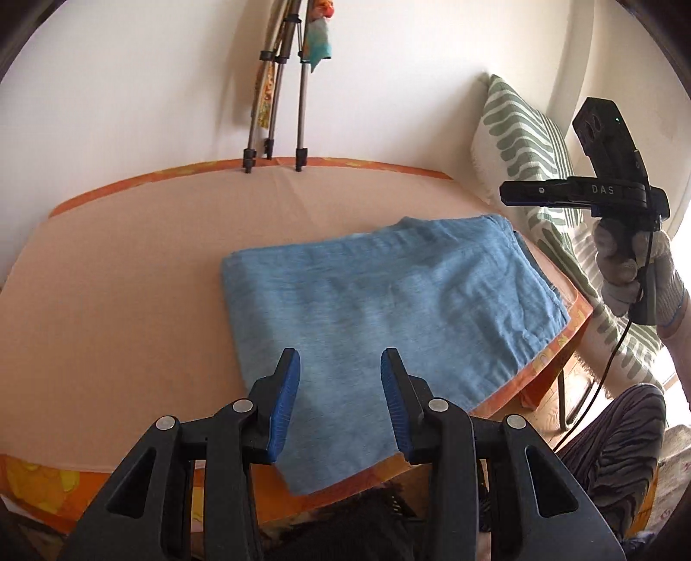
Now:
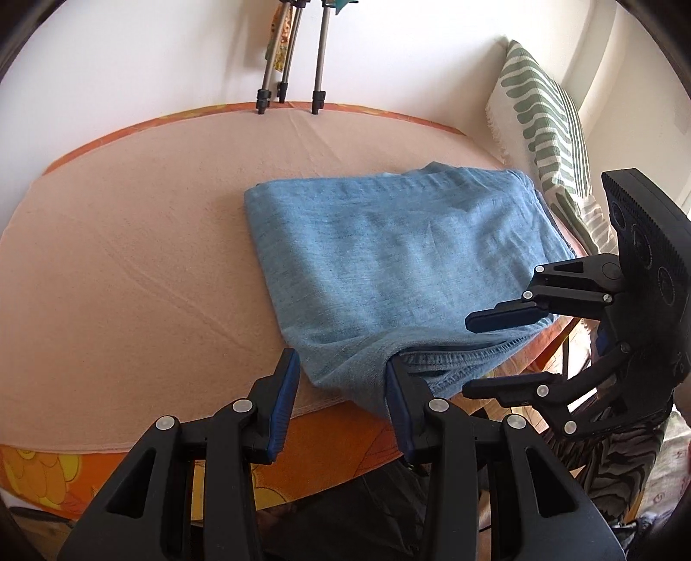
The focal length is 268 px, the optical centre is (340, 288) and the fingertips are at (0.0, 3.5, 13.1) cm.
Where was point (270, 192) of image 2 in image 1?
[242, 261]
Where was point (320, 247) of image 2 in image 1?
[281, 313]
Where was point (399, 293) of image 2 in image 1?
[351, 354]
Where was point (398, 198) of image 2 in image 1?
[363, 260]
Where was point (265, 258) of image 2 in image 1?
[234, 323]
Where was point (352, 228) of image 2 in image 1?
[313, 294]
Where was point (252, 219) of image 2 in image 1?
[226, 286]
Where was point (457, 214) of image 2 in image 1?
[420, 272]
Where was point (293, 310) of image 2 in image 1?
[253, 369]
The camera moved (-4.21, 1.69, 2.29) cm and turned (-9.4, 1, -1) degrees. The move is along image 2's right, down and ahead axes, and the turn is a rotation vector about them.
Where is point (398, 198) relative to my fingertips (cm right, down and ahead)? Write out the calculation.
In image 1: (363, 260)
Lens distortion: too large to triangulate
Depth by eye: about 26.5 cm
Right of the camera: about 6.1 cm
Down from the camera: about -9.5 cm
From the fingertips = (right, down, depth) - fingertips = (6.1, -9.5, 26.5) - (0.0, 3.5, 13.1) = (6.1, -13.0, 13.4) cm
Would closing now pinch that exact spot? no
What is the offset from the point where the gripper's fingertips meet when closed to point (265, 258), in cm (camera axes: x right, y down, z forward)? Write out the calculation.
In image 1: (234, 323)
Lens distortion: too large to triangulate
Depth by eye: about 19.8 cm
Right of the camera: about -5.7 cm
Down from the camera: about -2.3 cm
From the fingertips = (right, down, depth) - fingertips = (-5.7, -2.3, 19.8) - (0.0, 3.5, 13.1) = (-5.7, -5.8, 6.7) cm
Would closing now pinch that exact spot? no
